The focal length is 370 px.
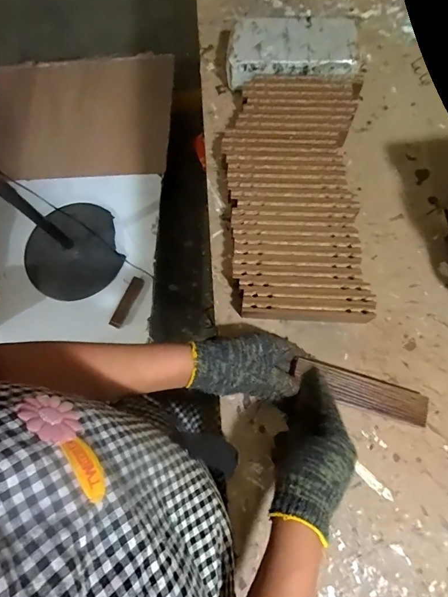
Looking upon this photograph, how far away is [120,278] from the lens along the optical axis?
1.26 meters

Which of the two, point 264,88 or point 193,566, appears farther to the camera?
point 264,88

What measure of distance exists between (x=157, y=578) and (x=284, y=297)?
339 mm

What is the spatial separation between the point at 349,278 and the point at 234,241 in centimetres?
16.2

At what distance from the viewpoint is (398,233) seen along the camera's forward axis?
0.55m

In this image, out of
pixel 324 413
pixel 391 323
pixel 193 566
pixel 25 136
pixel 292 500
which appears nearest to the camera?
pixel 193 566

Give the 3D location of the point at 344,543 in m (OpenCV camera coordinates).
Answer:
(0.142, 0.290, 0.443)

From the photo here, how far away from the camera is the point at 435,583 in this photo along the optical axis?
42.8 centimetres

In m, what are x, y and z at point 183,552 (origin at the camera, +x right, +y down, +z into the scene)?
(-0.029, 0.183, 0.268)

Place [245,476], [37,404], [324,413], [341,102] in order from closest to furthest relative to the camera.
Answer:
[37,404] < [324,413] < [245,476] < [341,102]

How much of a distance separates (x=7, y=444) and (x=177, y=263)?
1.21m

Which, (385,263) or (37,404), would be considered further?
(385,263)

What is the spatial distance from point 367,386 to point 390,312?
0.12m

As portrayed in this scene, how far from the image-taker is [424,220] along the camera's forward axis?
56.1cm

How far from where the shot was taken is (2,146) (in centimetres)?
146.8

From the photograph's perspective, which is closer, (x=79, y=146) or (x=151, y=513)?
(x=151, y=513)

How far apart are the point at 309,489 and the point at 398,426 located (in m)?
0.20

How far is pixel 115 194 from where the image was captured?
1.34m

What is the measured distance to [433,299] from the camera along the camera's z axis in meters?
0.52

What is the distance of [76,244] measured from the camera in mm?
1302

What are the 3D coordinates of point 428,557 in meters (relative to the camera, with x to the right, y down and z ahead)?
(0.239, 0.302, 0.437)

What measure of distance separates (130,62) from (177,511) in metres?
1.55

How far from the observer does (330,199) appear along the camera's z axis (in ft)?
1.73
